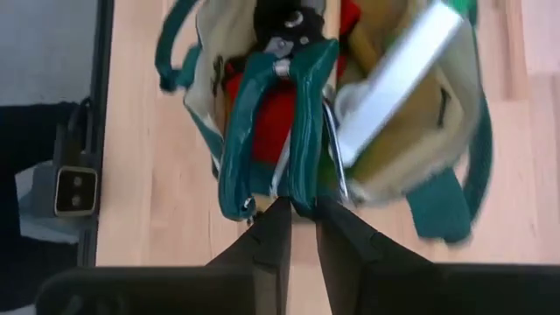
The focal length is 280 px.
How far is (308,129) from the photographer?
105 mm

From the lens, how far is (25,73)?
1.261m

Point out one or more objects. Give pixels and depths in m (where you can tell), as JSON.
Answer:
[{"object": "dark-handled pruning shears", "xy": [284, 22]}, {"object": "red glove", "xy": [278, 123], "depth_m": 0.129}]

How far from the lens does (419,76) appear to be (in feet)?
0.405

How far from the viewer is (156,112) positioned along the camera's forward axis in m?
0.302

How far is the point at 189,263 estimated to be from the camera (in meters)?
0.283

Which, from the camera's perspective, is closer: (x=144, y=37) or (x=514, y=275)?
(x=514, y=275)

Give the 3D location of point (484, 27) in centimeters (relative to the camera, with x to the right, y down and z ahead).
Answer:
(20.4, -13.0, 27.9)

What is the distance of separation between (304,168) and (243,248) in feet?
0.150

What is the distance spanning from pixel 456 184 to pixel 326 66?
8.3cm

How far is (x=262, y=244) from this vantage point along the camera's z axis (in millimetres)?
66

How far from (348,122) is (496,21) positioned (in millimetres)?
263

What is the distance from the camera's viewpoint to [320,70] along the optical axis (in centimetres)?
11.1

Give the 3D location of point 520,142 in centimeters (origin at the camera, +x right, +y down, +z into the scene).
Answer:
(22.8, -1.6, 26.5)

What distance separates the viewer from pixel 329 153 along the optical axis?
0.131 m

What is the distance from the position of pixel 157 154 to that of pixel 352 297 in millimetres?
272

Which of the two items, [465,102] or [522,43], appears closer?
[465,102]

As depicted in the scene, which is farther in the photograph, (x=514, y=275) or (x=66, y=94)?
(x=66, y=94)
